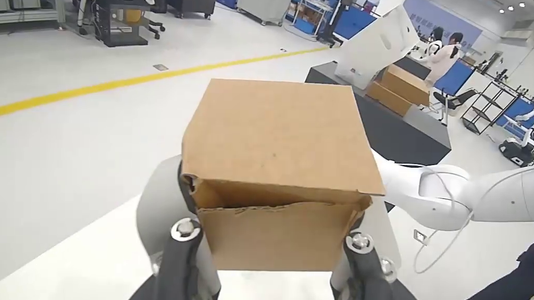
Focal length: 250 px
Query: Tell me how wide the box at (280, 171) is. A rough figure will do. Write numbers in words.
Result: eight centimetres
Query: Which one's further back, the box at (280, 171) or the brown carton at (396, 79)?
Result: the brown carton
